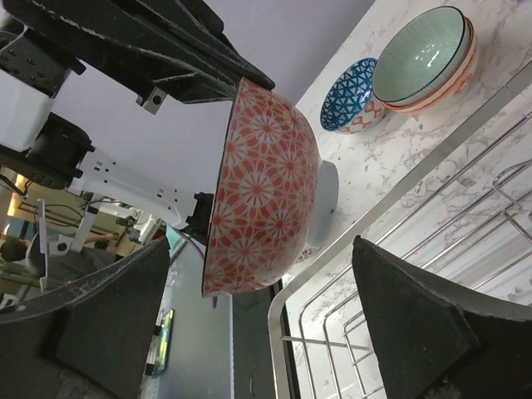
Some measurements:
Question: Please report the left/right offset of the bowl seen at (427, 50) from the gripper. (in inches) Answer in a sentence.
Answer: Measured sideways from the fingers, the position of the bowl seen at (427, 50) is 7.9 inches right.

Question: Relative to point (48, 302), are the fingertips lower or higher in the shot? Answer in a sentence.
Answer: In the shot, the fingertips appear higher than point (48, 302).

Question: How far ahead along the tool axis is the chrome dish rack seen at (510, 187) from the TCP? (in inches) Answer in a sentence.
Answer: Projected onto the approach axis, the distance from the fingertips to the chrome dish rack seen at (510, 187) comes to 4.4 inches.

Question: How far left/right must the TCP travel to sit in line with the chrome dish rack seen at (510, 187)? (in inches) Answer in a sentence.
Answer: I need to move sideways to line up with the chrome dish rack seen at (510, 187), and the move is 8.8 inches right.

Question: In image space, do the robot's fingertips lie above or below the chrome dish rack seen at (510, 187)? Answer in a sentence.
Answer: In the picture, the robot's fingertips are below the chrome dish rack seen at (510, 187).

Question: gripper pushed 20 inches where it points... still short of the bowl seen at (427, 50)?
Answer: no

